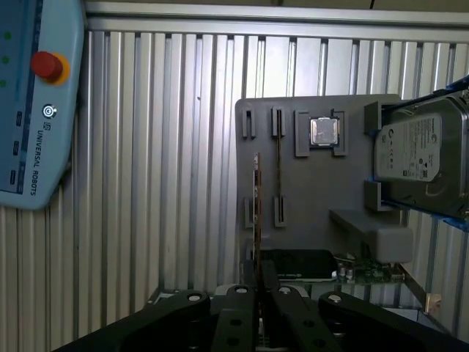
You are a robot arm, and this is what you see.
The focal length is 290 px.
If this photo were printed mirror-reversed across a two-page spread, which page would the square silver processor chip at <325, 131> be on, right or left? -> Left.
With 12 o'clock as straight ahead, which is closer to the direction of the grey parts tray at <323, 179> for a viewer at the camera looking where it looks: 9 o'clock or 3 o'clock? -> 3 o'clock.
